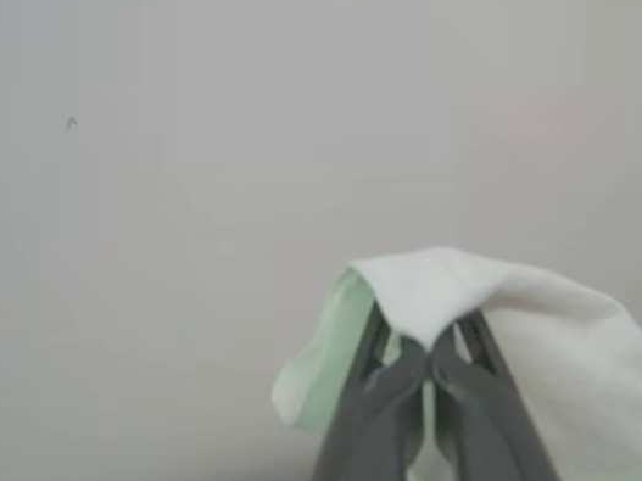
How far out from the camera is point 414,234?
452 mm

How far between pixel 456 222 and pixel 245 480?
0.341m

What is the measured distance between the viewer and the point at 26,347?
1.615ft

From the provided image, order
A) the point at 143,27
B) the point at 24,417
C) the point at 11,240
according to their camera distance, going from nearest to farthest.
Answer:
the point at 143,27 < the point at 11,240 < the point at 24,417

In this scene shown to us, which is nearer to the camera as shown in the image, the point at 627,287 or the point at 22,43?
the point at 22,43

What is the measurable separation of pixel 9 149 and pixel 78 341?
164 millimetres

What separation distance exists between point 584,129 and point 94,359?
0.412 meters

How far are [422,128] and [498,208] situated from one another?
0.096 m

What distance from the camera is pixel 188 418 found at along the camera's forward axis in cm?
55.5

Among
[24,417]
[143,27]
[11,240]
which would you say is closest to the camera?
[143,27]

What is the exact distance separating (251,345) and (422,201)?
0.607 feet

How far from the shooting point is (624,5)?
0.351m

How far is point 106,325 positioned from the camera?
485 millimetres

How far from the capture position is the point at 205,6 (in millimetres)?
347

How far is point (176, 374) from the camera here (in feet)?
1.710

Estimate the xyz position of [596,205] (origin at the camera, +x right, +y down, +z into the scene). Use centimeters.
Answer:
(21.7, -2.7, 44.6)

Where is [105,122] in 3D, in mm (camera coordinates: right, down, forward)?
(-129, -73, 387)

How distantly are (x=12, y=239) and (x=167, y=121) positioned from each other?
137mm

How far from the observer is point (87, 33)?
0.354 m

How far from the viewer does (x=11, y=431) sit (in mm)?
546

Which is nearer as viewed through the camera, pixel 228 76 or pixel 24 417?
pixel 228 76

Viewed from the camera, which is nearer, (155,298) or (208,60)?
(208,60)

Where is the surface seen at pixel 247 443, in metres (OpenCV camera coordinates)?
(-0.064, 0.186, 0.581)
